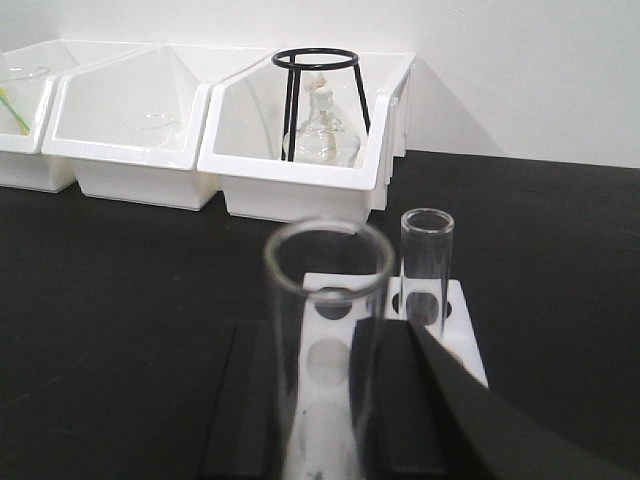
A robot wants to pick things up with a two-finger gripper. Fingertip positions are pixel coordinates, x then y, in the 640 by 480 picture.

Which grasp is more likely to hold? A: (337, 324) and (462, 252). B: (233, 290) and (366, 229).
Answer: A

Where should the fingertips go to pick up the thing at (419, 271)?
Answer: [[363, 286], [484, 303]]

